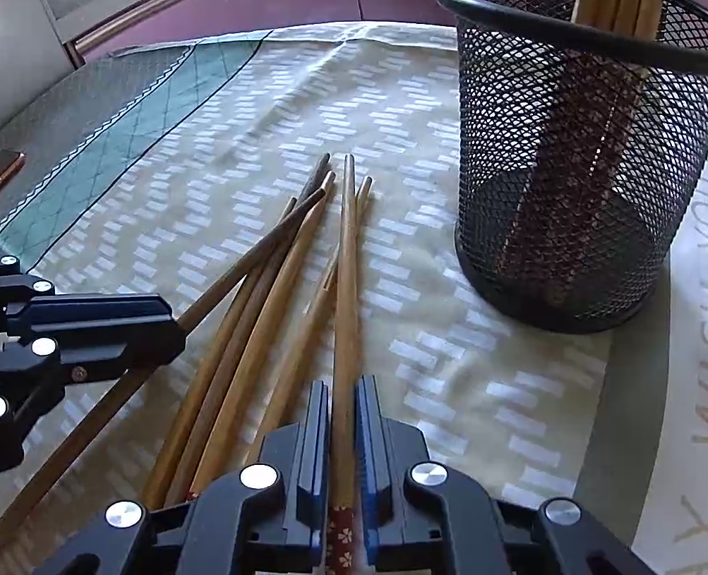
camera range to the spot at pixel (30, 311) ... 11 cm
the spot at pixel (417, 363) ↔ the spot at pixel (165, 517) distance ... 9 cm
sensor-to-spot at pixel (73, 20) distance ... 45 cm
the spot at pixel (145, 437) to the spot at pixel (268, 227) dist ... 10 cm
